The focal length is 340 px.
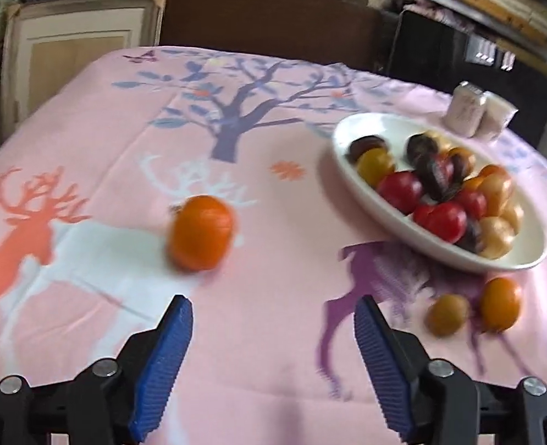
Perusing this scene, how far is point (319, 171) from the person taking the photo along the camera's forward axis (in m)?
0.326

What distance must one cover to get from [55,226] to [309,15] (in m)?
1.193

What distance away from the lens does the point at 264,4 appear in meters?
1.040

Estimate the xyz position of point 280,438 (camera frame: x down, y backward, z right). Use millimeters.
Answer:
(102, -137, 3)

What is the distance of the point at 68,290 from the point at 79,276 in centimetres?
1.2

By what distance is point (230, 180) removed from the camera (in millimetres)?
287

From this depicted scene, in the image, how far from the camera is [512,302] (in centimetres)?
19.8

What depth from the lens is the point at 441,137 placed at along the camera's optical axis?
378 mm

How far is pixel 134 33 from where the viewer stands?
981mm

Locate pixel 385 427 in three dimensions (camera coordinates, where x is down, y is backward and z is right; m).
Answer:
(0.109, -0.149, 0.059)

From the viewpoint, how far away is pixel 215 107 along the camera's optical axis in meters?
0.406

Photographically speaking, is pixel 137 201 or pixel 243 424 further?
pixel 137 201

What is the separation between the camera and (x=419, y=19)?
1.015 meters

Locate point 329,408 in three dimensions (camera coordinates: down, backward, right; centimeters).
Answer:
(9.6, -15.5, 2.9)

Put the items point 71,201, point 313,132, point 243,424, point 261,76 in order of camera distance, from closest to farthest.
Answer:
point 243,424 → point 71,201 → point 313,132 → point 261,76

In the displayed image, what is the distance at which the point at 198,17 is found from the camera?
3.393ft

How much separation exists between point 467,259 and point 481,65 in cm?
135.1

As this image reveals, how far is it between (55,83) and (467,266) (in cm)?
134.7

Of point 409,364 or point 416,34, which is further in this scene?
point 416,34

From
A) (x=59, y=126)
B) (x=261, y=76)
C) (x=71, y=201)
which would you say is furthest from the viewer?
(x=261, y=76)

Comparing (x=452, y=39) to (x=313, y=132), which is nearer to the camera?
(x=313, y=132)

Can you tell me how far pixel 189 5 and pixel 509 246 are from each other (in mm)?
1215

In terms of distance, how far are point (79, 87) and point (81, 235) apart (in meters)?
0.303
